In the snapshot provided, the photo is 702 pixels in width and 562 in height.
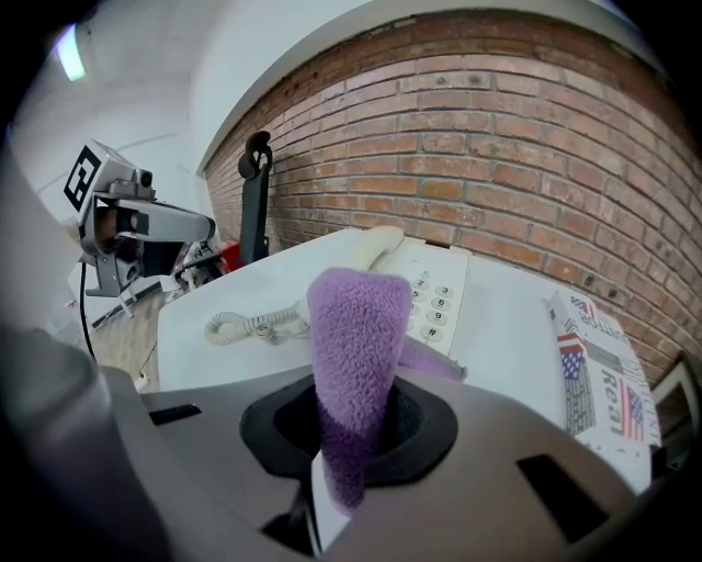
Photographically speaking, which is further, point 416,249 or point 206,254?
point 206,254

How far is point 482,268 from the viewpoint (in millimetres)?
330

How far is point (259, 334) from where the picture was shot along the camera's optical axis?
0.579ft

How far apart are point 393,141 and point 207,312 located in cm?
59.3

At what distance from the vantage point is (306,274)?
32.0cm

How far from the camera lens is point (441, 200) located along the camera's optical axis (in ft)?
1.262

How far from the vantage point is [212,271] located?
869 mm

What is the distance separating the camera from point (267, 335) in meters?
0.176

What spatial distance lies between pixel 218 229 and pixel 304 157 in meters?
2.392

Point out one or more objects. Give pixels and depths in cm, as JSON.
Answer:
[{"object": "cloth", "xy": [357, 351], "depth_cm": 5.9}, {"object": "phone", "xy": [433, 292], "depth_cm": 17.3}]

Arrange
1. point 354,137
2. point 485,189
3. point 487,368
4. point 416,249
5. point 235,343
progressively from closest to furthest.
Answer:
1. point 487,368
2. point 235,343
3. point 416,249
4. point 485,189
5. point 354,137

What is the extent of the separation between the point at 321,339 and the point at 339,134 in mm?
656

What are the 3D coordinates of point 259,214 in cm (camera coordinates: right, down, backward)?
(-32.3, -22.6, -51.5)

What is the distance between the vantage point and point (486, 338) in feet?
0.558

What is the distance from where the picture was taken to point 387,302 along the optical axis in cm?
6.1

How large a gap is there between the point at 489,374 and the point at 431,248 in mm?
181

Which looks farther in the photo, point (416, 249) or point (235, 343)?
point (416, 249)

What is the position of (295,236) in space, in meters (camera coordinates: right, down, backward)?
(-0.304, -0.231, -0.857)
